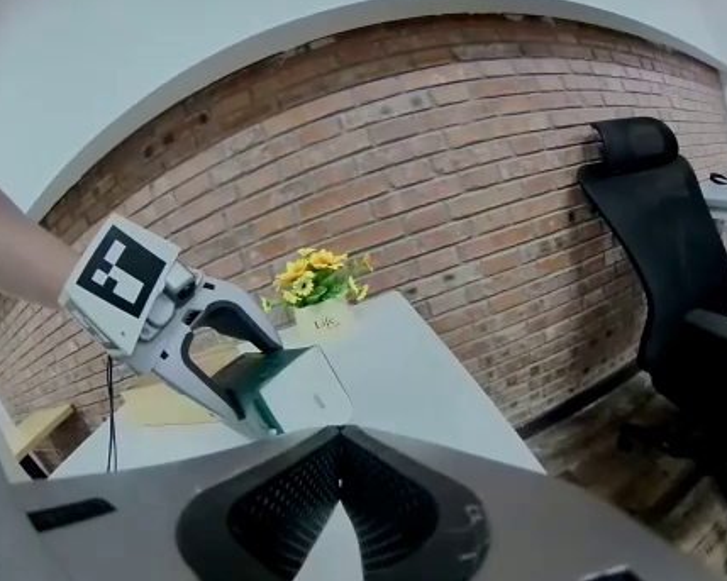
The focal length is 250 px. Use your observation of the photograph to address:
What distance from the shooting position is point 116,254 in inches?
5.34

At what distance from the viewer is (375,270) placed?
2.197ft

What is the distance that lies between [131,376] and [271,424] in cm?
93.9

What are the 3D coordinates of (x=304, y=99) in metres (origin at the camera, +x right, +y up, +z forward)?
(-0.141, 0.488, 0.562)

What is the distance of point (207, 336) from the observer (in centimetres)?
67.1

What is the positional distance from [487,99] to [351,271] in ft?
2.025

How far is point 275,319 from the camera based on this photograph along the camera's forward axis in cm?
67.7

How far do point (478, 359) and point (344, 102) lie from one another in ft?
2.672

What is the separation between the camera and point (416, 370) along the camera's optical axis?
0.320 metres

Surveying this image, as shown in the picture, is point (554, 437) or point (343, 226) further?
point (554, 437)

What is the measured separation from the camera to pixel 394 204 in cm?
63.7

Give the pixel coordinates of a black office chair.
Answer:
(697, 322)

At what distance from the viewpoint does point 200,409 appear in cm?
32.1

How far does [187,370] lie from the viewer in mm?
185

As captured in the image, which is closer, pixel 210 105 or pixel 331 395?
pixel 331 395

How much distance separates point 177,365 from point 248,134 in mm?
622

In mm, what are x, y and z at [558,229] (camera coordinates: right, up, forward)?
(588, 188, 679)
